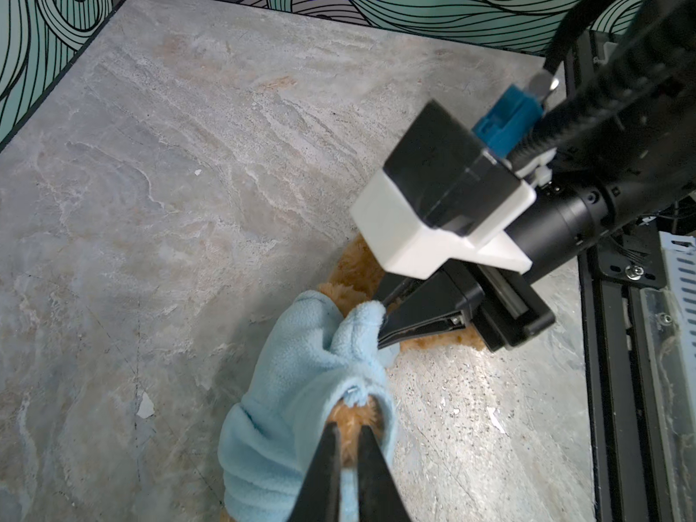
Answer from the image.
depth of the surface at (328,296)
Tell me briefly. Looks like 0.22 m.
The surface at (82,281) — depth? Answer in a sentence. That's 0.31 m.
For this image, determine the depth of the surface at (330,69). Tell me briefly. About 0.44 m.
